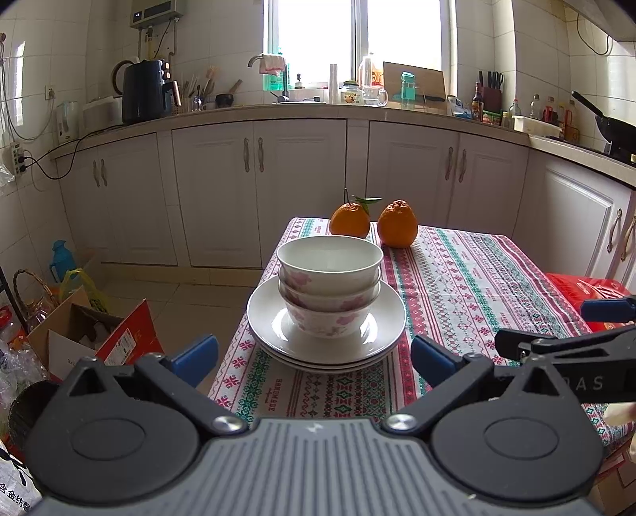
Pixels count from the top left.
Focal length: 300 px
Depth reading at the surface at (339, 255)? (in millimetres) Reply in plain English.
I'd estimate 341 millimeters.

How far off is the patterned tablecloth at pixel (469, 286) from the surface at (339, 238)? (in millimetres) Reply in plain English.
Around 268 millimeters.

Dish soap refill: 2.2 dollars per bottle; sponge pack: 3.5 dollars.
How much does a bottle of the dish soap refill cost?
The dish soap refill costs 2.2 dollars per bottle.

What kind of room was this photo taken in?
It was taken in a kitchen with white tiled walls and pale cabinets along the counter.

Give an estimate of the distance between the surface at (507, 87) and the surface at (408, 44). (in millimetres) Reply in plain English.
Just about 621 millimeters.

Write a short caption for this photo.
A robot gripper faces a kitchen table set with stacked dishes and fruit.

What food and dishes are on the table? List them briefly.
Two oranges, stacked bowls, stacked plates

